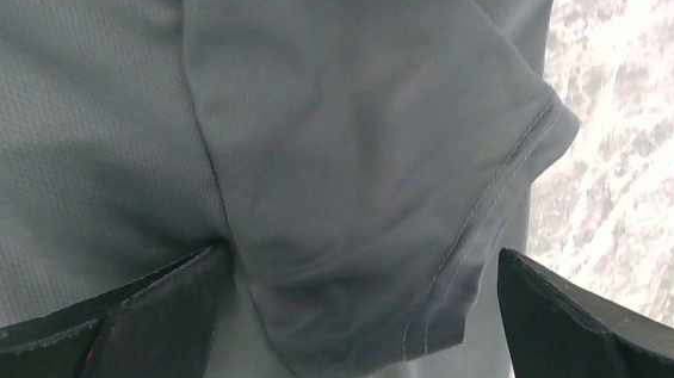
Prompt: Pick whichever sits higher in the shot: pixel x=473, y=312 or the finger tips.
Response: the finger tips

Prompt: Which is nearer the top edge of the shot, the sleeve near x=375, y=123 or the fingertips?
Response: the sleeve near x=375, y=123

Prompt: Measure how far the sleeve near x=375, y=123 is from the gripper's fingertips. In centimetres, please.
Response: 4.3 centimetres

